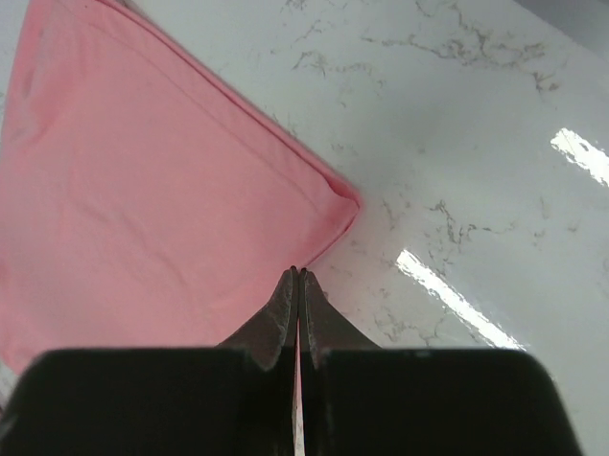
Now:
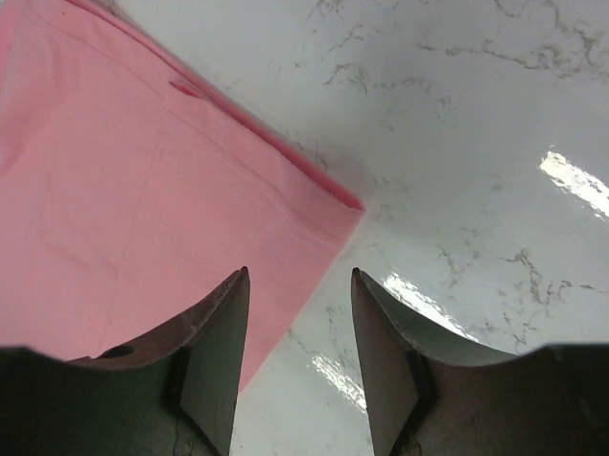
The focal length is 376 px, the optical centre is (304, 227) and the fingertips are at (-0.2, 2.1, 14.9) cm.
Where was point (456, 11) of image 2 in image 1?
[389, 11]
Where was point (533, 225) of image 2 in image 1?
[448, 181]
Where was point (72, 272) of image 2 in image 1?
[96, 225]
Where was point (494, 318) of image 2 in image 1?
[422, 255]
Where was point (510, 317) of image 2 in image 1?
[433, 254]
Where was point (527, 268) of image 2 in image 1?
[445, 215]
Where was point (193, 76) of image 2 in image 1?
[192, 60]
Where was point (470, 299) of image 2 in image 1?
[404, 240]
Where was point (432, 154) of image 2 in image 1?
[373, 125]
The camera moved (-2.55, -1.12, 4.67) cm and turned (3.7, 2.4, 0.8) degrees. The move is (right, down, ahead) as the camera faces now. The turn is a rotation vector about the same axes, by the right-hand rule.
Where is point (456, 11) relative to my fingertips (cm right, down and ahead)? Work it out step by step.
Same point in image 1: (389, 11)
Lens distortion: small
Corrected for the turn = (389, 11) rotated by (-3.7, -2.4, -0.8) degrees = (367, 43)
Disparity in x = 367 - 456 = -89 px
Pixels from centre = 367 - 304 = 63 px
Depth = (focal length * move right - pixels from centre * move ahead) / disparity = (376 * (-2.55) - 63 * 4.67) / (-89) = (-958.8 - 294.21) / (-89) = -1253.01 / (-89) = 14.1 cm
Right of the camera ≈ 5.8 cm
Down from the camera ≈ -8.3 cm
From the fingertips = (right, down, depth) - fingertips = (5.8, -8.3, 14.1) - (-0.2, 2.1, 14.9) = (6.0, -10.4, -0.8) cm
Between the fingers? no
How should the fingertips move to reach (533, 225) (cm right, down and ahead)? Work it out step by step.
Same point in image 1: (448, 181)
Lens distortion: small
Corrected for the turn = (448, 181) rotated by (-3.7, -2.4, -0.8) degrees = (429, 204)
Disparity in x = 429 - 533 = -104 px
Pixels from centre = 429 - 304 = 125 px
Depth = (focal length * move right - pixels from centre * move ahead) / disparity = (376 * (-2.55) - 125 * 4.67) / (-104) = (-958.8 - 583.75) / (-104) = -1542.55 / (-104) = 14.8 cm
Right of the camera = (x - centre x) * depth / focal length = (533 - 304) * 14.8 / 376 = 9.0 cm
Down from the camera = (y - centre y) * depth / focal length = (225 - 227) * 14.8 / 376 = -0.1 cm
From the fingertips = (right, down, depth) - fingertips = (9.0, -0.1, 14.8) - (-0.2, 2.1, 14.9) = (9.2, -2.2, -0.1) cm
Between the fingers? no
